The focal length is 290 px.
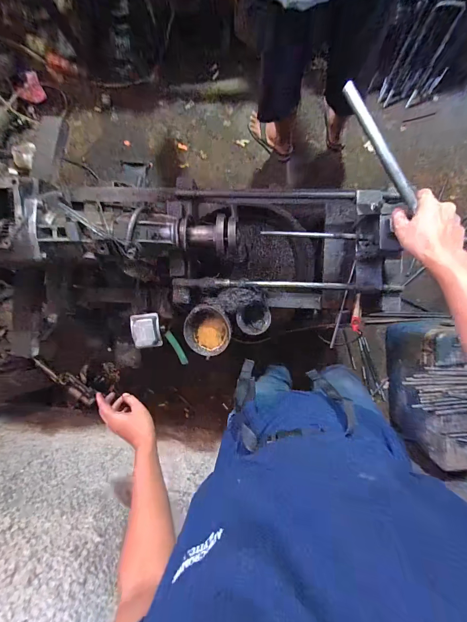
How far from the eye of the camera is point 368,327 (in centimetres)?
134.4

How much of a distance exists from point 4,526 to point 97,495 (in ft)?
0.753

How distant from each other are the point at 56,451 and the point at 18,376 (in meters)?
0.469

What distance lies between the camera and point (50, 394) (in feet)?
4.757

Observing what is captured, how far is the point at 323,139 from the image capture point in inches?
52.23

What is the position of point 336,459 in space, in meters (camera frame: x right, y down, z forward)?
(0.119, 0.171, 0.335)

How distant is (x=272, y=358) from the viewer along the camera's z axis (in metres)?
1.305

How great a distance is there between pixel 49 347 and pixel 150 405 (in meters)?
0.536

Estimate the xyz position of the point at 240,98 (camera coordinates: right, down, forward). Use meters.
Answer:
(0.029, -0.946, 1.295)

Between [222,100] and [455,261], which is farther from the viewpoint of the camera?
[222,100]

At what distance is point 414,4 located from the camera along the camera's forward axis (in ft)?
3.400

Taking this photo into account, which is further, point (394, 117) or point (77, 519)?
point (394, 117)

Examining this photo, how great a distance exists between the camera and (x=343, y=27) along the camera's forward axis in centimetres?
110.1

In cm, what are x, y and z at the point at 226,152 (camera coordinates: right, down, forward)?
(-3.3, -73.9, 135.5)

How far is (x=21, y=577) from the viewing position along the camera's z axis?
24.65 inches

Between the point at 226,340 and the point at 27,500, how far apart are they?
0.750m

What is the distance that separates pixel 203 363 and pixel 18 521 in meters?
0.838

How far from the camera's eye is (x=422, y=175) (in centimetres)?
137.8

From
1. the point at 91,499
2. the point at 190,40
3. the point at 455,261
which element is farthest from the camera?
the point at 190,40

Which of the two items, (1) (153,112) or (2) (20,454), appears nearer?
(2) (20,454)

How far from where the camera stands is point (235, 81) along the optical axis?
127.6cm

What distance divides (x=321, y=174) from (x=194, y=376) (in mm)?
1160

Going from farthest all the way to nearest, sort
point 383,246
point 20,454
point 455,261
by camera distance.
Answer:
1. point 20,454
2. point 383,246
3. point 455,261
